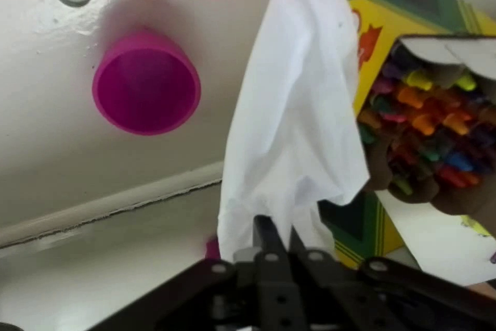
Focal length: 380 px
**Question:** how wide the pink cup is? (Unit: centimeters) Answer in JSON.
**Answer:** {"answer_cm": 5.9}

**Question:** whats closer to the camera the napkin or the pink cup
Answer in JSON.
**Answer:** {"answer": "napkin"}

